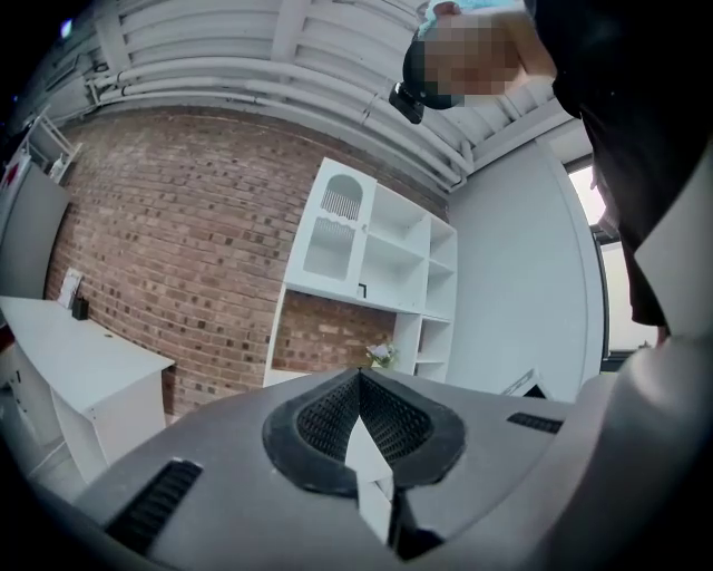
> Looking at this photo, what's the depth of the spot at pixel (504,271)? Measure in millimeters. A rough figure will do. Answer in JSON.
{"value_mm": 995}
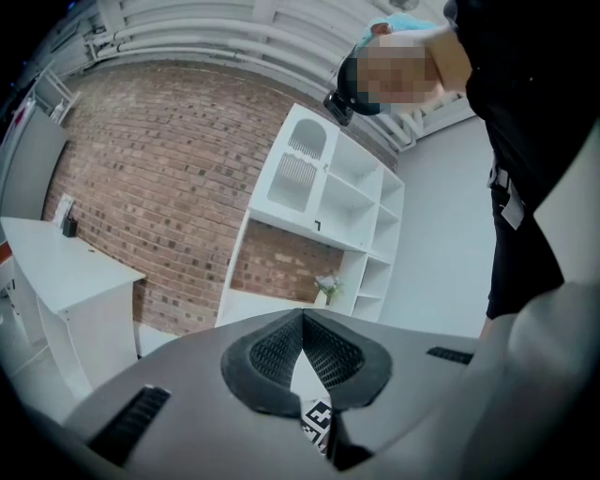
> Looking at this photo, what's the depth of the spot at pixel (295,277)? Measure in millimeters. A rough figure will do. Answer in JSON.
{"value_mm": 943}
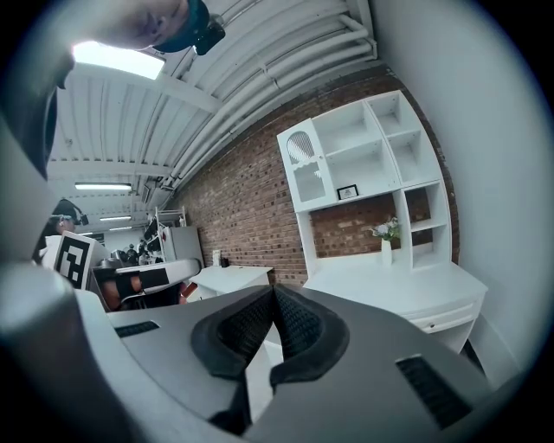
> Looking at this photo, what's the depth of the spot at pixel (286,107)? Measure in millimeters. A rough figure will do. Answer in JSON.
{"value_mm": 1206}
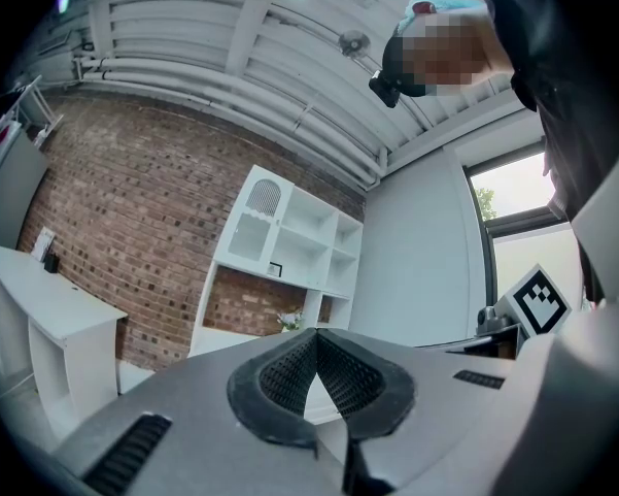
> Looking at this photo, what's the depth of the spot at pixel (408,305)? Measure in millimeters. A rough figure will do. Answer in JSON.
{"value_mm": 1048}
